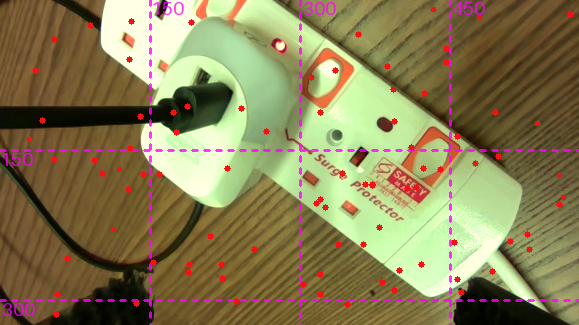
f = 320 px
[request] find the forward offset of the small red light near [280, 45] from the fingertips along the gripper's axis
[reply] 69 mm
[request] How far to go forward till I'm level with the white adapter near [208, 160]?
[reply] 34 mm
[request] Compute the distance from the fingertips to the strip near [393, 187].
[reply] 61 mm
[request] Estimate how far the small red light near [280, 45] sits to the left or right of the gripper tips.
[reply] 13 mm to the left
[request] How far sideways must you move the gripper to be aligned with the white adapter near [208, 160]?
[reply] 37 mm to the left
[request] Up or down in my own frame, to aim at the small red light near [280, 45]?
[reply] up
